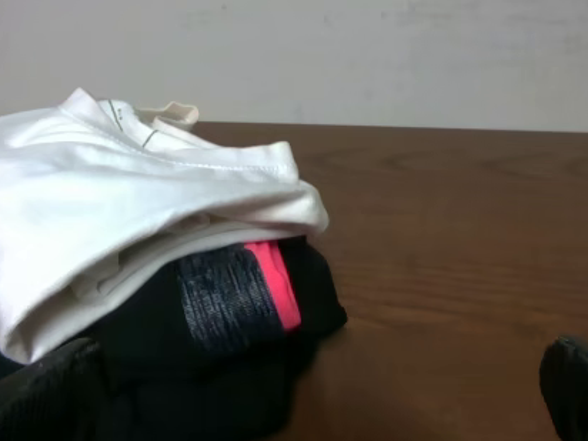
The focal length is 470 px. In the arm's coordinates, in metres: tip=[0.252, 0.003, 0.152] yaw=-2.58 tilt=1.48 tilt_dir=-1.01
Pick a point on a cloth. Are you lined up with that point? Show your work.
Cloth: at (64, 196)
Spot straight below the gripper: below the picture
Error right in the picture ≈ -0.107 m
Error up in the picture ≈ 0.099 m
Picture right, in the arm's axes = (cos(yaw), sin(yaw)) = (cos(-2.58), sin(-2.58)) = (-0.846, -0.533)
Picture up, in the arm's axes = (-sin(yaw), cos(yaw)) = (0.533, -0.846)
Move = error right × picture right + error up × picture up = -0.107 × (-0.846, -0.533) + 0.099 × (0.533, -0.846) = (0.143, -0.027) m
Target = tip + move = (0.252, 0.003) + (0.143, -0.027) = (0.395, -0.024) m
Length of the move = √(0.143² + (-0.027)²) = 0.146 m
Lined up (within 0.02 m)? 0.146 ≥ 0.02, so no
